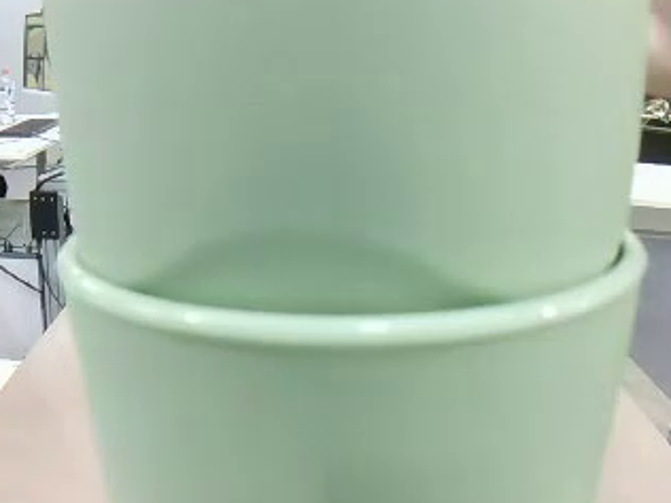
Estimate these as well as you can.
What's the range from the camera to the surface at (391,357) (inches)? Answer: 2.8
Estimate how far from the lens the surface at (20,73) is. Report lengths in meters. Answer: 3.322
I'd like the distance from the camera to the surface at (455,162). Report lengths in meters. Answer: 0.070
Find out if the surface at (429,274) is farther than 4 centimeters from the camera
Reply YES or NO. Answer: YES
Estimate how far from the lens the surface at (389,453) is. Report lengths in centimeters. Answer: 7.5
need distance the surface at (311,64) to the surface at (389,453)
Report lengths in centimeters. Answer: 3.9
